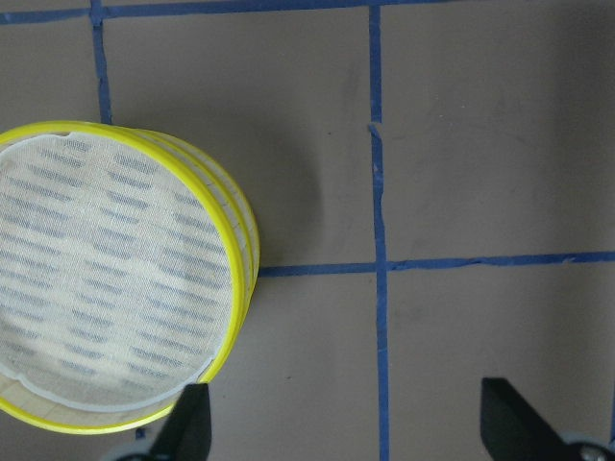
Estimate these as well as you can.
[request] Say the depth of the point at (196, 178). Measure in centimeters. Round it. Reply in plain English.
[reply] About 29 centimeters from the camera.
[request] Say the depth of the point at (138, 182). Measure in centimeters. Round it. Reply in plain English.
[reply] About 32 centimeters from the camera.
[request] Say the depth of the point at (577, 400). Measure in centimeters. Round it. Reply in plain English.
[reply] About 45 centimeters from the camera.
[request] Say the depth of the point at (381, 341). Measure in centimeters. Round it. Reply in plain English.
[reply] About 44 centimeters from the camera.
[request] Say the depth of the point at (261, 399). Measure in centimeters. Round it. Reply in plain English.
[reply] About 45 centimeters from the camera.
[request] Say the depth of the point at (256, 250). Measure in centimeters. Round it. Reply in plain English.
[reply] About 39 centimeters from the camera.
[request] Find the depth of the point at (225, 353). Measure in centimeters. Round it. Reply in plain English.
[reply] The depth is 31 centimeters.
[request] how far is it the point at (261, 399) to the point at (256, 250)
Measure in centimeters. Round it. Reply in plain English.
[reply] Around 16 centimeters, point to point.
